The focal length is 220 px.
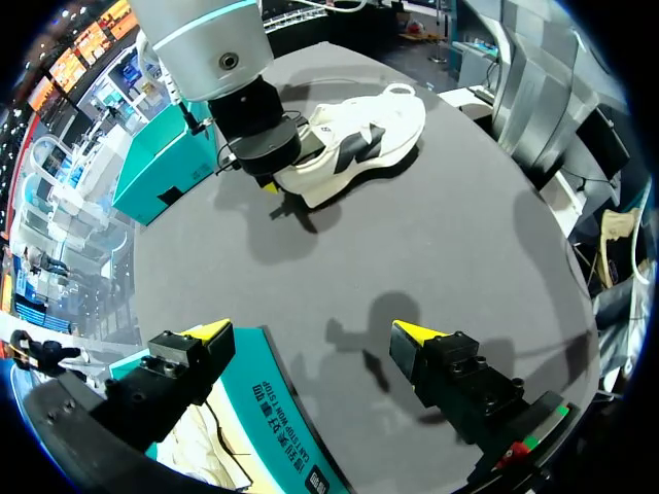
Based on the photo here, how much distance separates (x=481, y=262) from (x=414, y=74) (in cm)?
220.3

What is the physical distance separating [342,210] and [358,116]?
16.4cm

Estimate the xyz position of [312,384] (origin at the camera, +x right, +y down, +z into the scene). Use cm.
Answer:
(-1.5, 20.4, 27.6)

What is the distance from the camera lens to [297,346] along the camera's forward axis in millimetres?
301

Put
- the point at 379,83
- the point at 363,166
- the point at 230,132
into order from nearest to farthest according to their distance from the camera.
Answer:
1. the point at 230,132
2. the point at 363,166
3. the point at 379,83

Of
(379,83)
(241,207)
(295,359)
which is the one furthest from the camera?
(379,83)

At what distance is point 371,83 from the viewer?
0.485 meters

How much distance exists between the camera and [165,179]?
41.0 cm

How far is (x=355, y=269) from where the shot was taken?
12.75 inches

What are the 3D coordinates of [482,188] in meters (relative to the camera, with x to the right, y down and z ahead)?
(0.299, -0.108, 0.318)

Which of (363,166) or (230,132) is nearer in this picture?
(230,132)

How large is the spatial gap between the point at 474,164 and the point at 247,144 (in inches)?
16.24

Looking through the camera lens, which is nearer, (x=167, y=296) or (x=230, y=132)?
(x=230, y=132)

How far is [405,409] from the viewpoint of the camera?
0.765 feet

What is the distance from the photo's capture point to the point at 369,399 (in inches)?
9.88

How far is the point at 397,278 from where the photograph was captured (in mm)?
305

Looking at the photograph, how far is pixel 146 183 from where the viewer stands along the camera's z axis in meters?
0.384

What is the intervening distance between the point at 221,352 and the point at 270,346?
0.249 meters

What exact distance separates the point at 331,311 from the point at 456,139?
43.3 cm

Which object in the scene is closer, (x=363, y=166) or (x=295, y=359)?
(x=295, y=359)

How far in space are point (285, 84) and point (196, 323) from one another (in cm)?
73.1

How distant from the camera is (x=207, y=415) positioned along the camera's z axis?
0.832 feet

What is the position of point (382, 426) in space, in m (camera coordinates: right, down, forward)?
(0.088, 0.265, 0.229)
